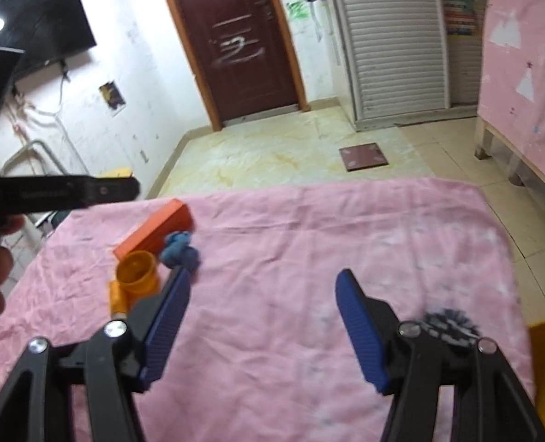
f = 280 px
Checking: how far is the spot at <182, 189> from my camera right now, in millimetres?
1933 millimetres.
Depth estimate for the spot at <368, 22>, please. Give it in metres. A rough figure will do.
Around 1.39 metres.
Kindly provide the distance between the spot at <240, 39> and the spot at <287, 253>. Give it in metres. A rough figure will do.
Around 2.43 metres.
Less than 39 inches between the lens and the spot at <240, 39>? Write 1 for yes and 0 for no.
0
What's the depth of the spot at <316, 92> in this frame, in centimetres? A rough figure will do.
Roughly 235 centimetres.
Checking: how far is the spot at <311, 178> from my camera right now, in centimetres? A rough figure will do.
It's about 165 centimetres away.
